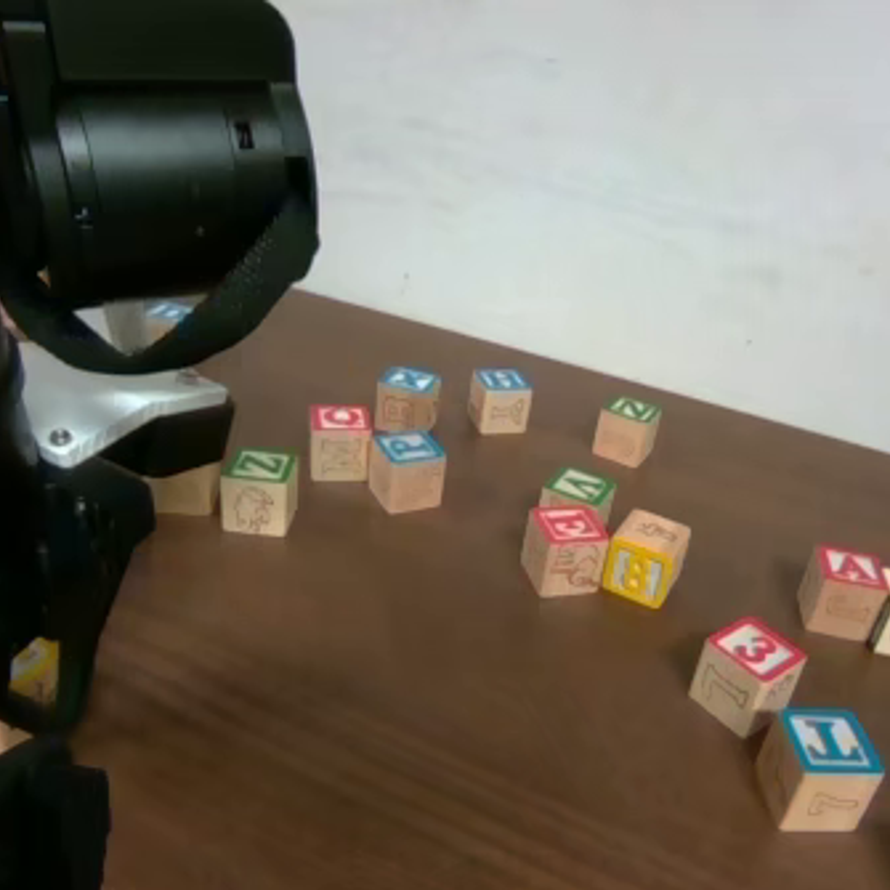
Quick check: the blue-lettered cube seen at column 407, row 460 wider than 6 centimeters? Return a boolean. False
open gripper how much for the yellow-faced cube seen at column 652, row 543 in centimeters? Approximately 3.1 centimeters.
Please report the distance between the lens and the yellow-faced cube seen at column 652, row 543. Give it in centimeters. Approximately 40.1 centimeters.
